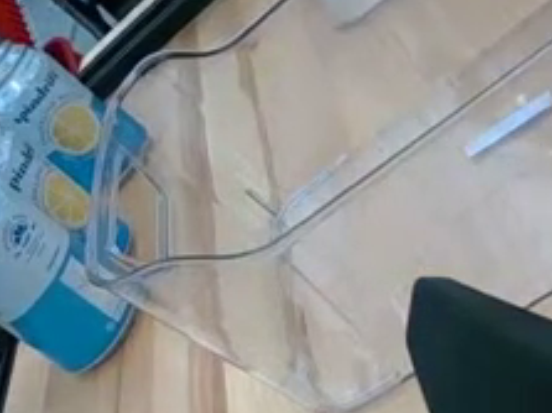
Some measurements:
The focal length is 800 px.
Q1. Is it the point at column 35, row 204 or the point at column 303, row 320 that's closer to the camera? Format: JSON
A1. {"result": "point at column 303, row 320"}

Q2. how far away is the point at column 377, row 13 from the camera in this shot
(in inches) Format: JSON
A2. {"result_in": 19.3}

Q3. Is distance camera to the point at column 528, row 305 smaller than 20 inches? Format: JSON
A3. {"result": true}

